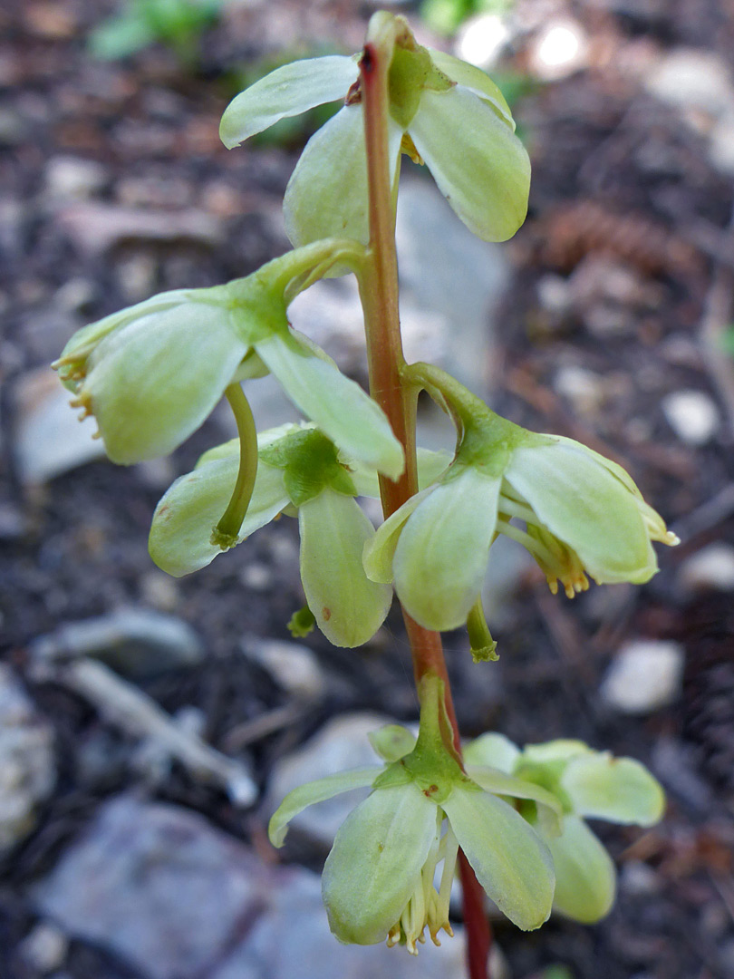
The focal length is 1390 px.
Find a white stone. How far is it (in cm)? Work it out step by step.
Position in the image: (322, 763)
Endpoints: (291, 828), (365, 712)
Apparent span = sqrt((365 - 291)^2 + (828 - 712)^2) = 138 px
True span: about 1.0 cm
Depth = focal length * true span / apparent span = 1390 * 1.0 / 138 = 10.1 cm
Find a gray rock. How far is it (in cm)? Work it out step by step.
Position in the image: (449, 280)
Endpoints: (418, 180), (482, 393)
Apparent span = sqrt((482 - 418)^2 + (393 - 180)^2) = 222 px
True span: about 2.5 cm
Depth = focal length * true span / apparent span = 1390 * 2.5 / 222 = 15.7 cm
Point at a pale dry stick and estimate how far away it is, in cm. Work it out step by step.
Position in the image: (149, 723)
Endpoints: (43, 663), (256, 794)
Apparent span = sqrt((256 - 43)^2 + (794 - 663)^2) = 250 px
True span: about 1.9 cm
Depth = focal length * true span / apparent span = 1390 * 1.9 / 250 = 10.6 cm
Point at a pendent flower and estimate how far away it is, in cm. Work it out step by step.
Position in the image: (213, 353)
Endpoints: (55, 365), (381, 409)
Apparent span = sqrt((381 - 55)^2 + (409 - 365)^2) = 329 px
True span: about 1.5 cm
Depth = focal length * true span / apparent span = 1390 * 1.5 / 329 = 6.3 cm
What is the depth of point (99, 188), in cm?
15.5
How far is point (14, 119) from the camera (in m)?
0.162
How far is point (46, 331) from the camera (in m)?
0.131
